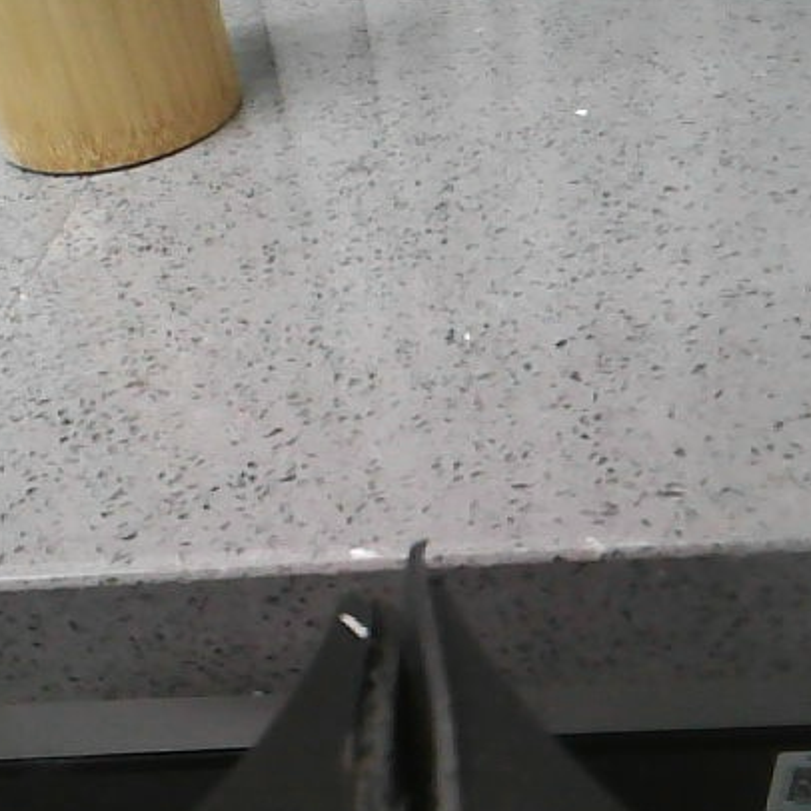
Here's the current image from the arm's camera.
In gripper coordinates, the offset from the fingertips to the bamboo cylinder is 8.7 centimeters to the left, 6.6 centimeters up and 19.7 centimeters forward.
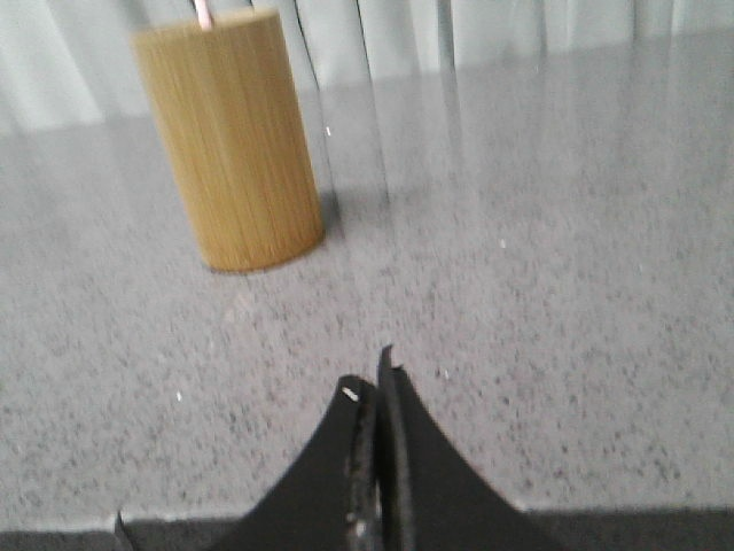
In gripper coordinates, the offset from the fingertips to the cylinder is 7.2 centimeters to the left, 2.7 centimeters up and 20.1 centimeters forward.
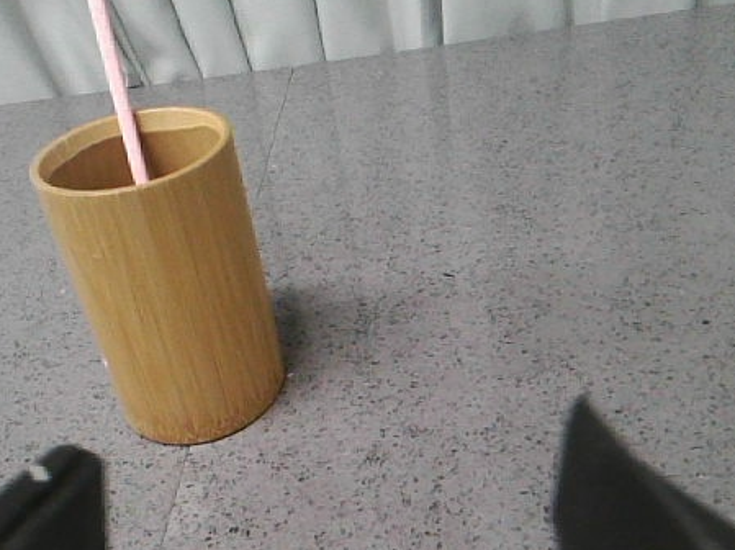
In gripper coordinates, the offset from the fingertips to the pale pink chopstick is 8.9 centimeters to the left, 4.5 centimeters up and 24.9 centimeters forward.
